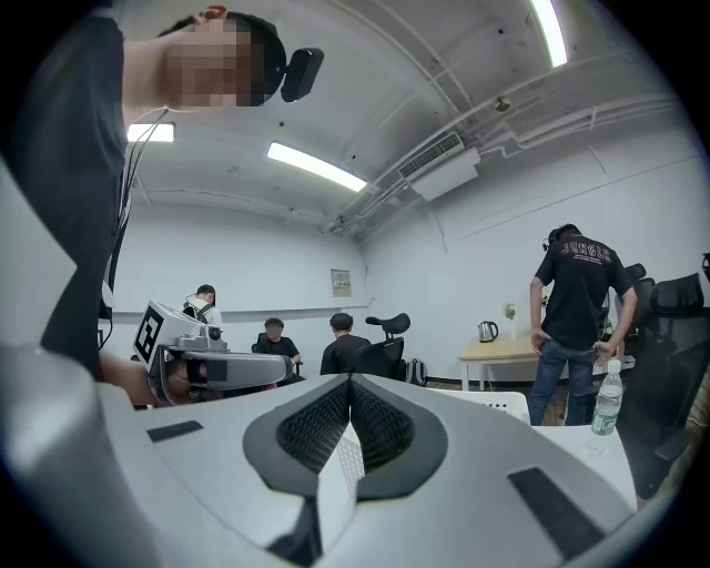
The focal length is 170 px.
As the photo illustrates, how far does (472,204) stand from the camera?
205.2 cm

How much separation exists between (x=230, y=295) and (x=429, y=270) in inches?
123.35

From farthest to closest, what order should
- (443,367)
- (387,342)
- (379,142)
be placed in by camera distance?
1. (443,367)
2. (379,142)
3. (387,342)

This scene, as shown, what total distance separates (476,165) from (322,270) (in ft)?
10.58

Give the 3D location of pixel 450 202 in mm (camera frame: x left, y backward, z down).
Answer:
(-1614, -2306, -1458)

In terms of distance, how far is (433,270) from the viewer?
2.61m

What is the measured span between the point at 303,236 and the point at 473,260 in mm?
2909

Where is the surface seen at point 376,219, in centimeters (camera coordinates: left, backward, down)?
(-54.1, -343.1, -157.7)

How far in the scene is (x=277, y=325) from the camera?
2072 millimetres

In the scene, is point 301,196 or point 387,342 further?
point 301,196

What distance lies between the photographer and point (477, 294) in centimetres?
206.4

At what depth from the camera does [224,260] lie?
2.14 meters

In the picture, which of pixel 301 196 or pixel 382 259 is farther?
pixel 382 259

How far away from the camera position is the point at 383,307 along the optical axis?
3.46 meters

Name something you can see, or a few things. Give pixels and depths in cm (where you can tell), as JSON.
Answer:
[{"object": "wall notice", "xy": [338, 283], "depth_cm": 337.4}, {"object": "clear water bottle", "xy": [606, 405]}]

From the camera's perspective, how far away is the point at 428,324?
8.723 ft

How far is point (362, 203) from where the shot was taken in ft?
9.61

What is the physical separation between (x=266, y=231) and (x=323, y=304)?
64.74 inches
